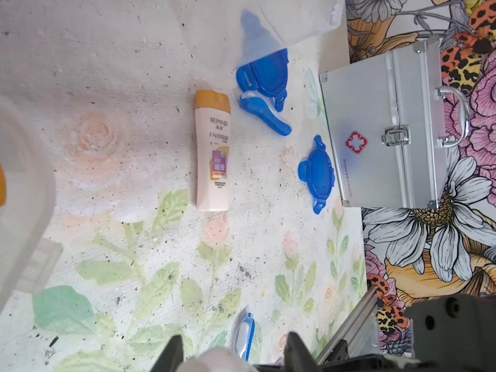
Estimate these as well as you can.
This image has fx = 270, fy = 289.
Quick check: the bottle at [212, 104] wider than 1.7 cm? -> Yep
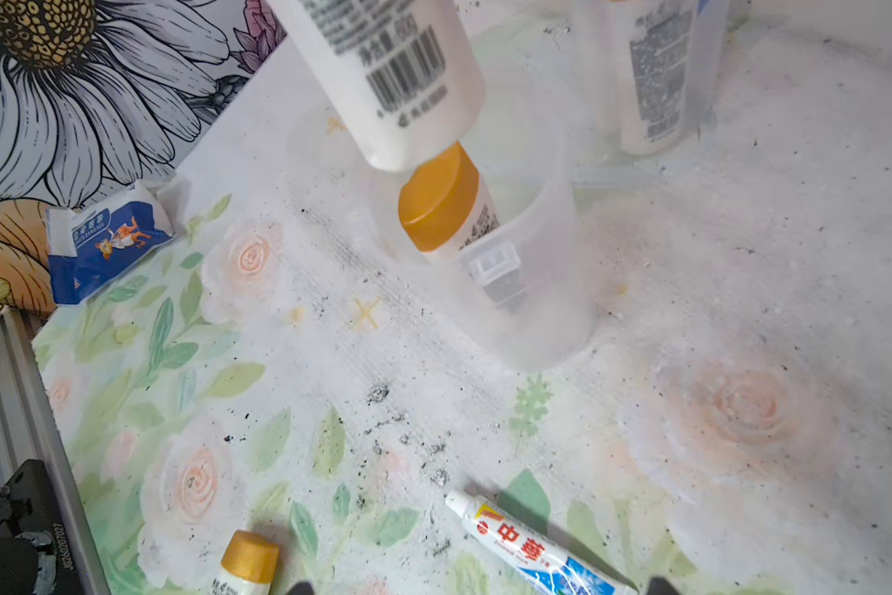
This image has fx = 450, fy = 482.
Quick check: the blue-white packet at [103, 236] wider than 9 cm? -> Nope
